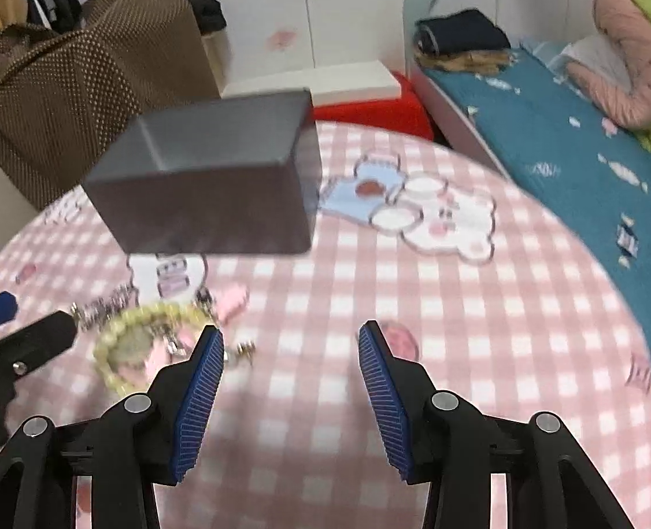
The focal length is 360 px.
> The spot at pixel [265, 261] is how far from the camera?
That's 218 millimeters.
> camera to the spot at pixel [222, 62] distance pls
It's roughly 1223 millimeters from the lens.
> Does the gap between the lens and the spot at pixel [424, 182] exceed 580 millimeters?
No.
